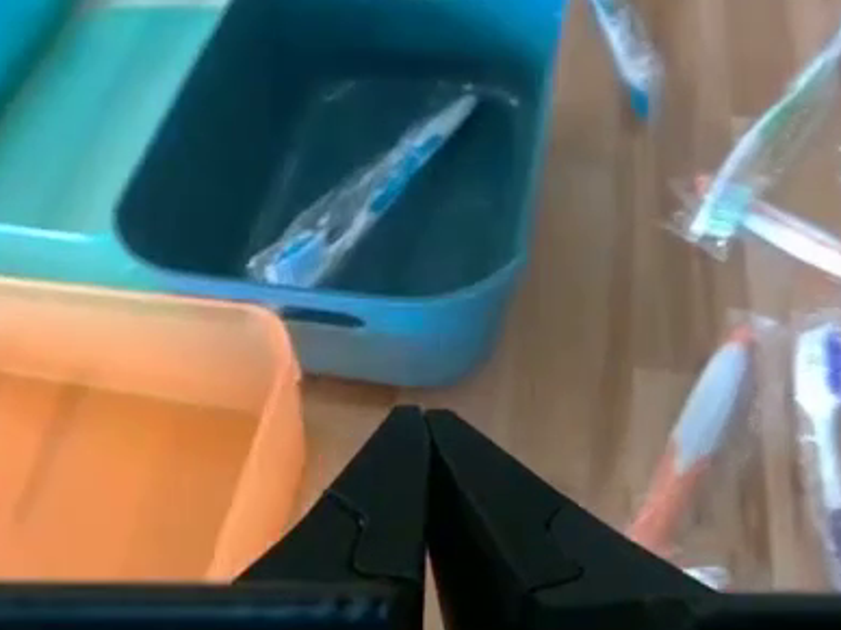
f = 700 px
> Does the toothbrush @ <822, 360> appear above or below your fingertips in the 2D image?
In the 2D image, the toothbrush @ <822, 360> is above the fingertips.
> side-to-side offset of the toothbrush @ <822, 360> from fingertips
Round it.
Right: 6 inches.
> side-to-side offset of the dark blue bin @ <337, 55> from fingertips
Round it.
Left: 1 inch.
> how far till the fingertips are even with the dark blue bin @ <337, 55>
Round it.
12 inches.
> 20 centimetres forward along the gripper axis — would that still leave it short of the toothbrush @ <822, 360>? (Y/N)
N.
